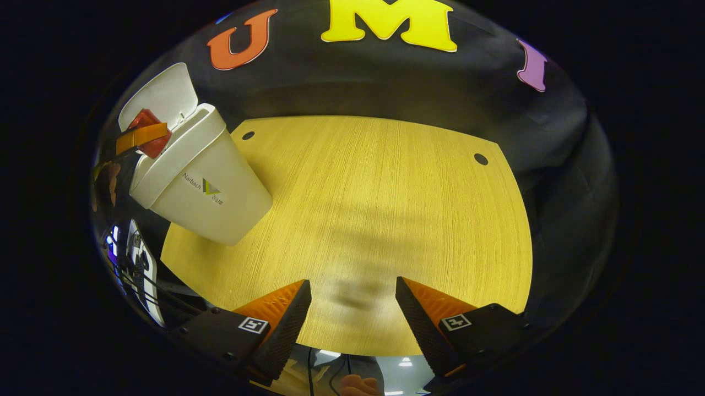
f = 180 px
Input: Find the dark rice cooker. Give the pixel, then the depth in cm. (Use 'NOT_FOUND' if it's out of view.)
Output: NOT_FOUND
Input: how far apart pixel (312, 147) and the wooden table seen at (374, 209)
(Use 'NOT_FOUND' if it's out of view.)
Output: About 28.2 centimetres apart.
